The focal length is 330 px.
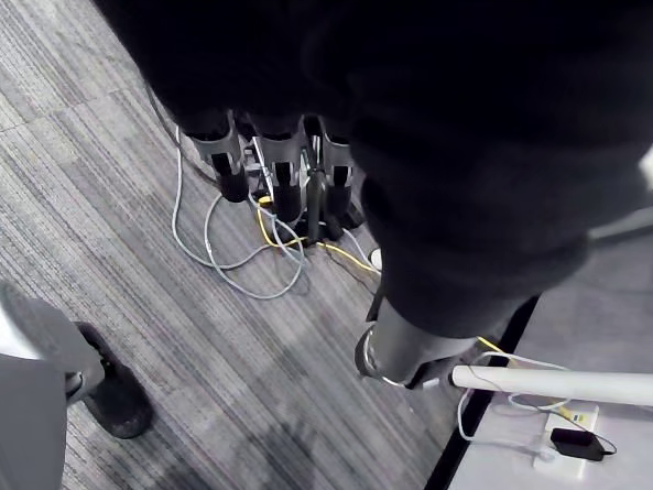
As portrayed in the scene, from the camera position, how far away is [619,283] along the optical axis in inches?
35.94

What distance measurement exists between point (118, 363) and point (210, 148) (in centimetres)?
50.7

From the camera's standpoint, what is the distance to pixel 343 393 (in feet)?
2.231

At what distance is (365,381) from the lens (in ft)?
2.343

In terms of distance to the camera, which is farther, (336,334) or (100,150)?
(336,334)

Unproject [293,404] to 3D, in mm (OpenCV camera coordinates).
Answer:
(-63, 304, 624)

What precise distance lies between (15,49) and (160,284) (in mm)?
456

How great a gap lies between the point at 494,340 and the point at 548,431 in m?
0.352

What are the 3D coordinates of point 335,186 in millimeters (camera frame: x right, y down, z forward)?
(4, -25, 146)

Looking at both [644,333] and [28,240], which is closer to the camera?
[28,240]

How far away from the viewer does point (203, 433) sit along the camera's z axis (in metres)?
0.538

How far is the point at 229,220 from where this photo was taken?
66.5cm

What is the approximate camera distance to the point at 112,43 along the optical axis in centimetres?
63.6

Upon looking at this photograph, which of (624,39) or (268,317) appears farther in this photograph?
(268,317)

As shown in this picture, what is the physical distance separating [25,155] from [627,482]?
1.090 m

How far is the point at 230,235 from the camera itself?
0.658 metres

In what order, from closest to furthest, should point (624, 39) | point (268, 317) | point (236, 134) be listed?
point (624, 39)
point (236, 134)
point (268, 317)

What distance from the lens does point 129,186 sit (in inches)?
23.20

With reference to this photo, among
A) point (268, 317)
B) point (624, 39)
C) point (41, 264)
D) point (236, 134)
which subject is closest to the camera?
point (624, 39)

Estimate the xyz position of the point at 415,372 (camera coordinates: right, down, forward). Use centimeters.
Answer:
(2.3, 3.4, 8.7)

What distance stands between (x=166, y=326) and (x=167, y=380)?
8.6 cm

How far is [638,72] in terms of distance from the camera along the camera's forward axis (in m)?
0.036

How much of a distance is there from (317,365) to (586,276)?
0.896 metres
